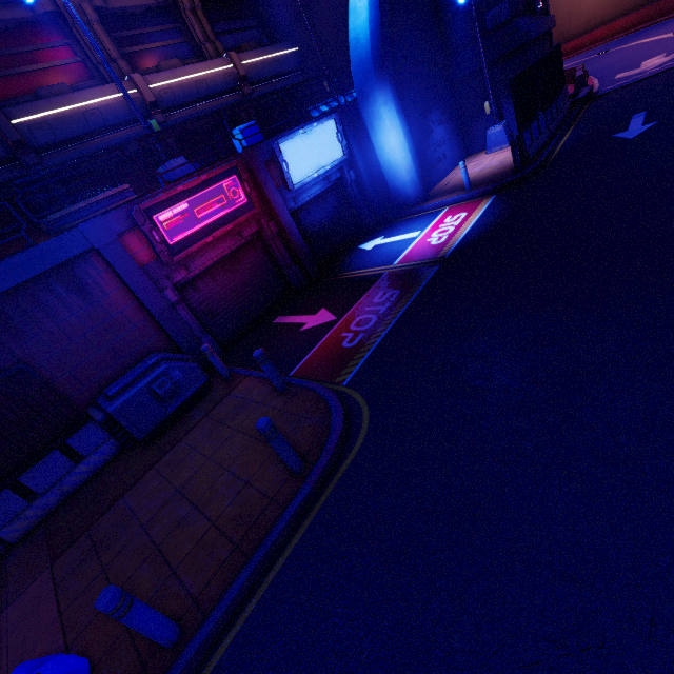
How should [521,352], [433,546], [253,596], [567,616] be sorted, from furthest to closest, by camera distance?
[521,352]
[253,596]
[433,546]
[567,616]

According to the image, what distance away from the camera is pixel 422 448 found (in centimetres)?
466

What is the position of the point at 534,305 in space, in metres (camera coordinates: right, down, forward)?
(3.54, -0.56, 6.04)

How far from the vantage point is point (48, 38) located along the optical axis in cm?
1221

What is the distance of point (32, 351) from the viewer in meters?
7.50

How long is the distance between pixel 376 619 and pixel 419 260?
28.4ft

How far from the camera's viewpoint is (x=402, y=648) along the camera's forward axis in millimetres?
3031

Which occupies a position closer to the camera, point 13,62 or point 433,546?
point 433,546

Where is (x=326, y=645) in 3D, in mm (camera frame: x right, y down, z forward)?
(-98, 3021, 3305)

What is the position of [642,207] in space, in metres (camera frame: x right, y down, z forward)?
(6.39, -2.69, 7.04)

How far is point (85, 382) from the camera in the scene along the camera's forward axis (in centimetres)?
820

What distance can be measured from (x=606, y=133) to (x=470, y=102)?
706 cm

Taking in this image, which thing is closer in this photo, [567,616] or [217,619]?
[567,616]

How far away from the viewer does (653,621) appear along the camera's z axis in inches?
99.0

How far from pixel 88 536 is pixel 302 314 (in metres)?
7.17

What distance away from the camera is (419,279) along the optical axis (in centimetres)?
898

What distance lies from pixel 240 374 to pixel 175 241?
4074 millimetres

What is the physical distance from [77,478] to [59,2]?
53.3ft

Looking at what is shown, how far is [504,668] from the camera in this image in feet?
8.72

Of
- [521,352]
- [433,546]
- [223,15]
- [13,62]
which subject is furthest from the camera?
[223,15]

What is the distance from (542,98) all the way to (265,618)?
1807 centimetres

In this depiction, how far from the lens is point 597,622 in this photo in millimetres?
2635

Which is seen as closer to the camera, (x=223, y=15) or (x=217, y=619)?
(x=217, y=619)
